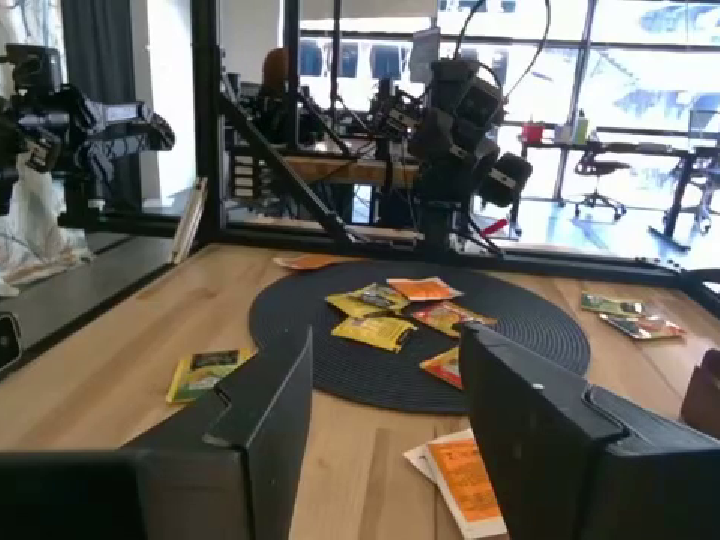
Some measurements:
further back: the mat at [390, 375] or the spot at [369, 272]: the spot at [369, 272]
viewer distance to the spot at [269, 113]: 1.84 metres
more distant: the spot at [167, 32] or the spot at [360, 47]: the spot at [360, 47]
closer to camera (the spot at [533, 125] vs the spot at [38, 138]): the spot at [38, 138]
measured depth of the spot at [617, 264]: 0.77 metres
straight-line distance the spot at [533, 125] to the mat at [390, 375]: 4.59 metres
